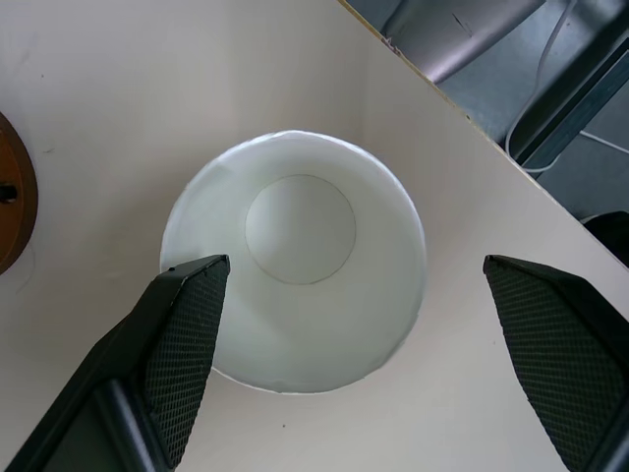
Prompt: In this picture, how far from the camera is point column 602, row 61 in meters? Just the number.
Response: 0.889

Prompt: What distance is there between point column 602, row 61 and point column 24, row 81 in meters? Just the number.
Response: 1.129

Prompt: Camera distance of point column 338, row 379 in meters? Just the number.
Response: 0.109

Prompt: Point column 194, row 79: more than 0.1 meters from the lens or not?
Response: yes

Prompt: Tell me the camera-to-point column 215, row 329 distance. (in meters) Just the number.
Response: 0.094

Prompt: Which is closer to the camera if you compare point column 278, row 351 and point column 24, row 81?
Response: point column 278, row 351

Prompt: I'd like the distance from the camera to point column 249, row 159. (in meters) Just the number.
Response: 0.108

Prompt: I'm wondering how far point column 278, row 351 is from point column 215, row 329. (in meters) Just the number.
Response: 0.036

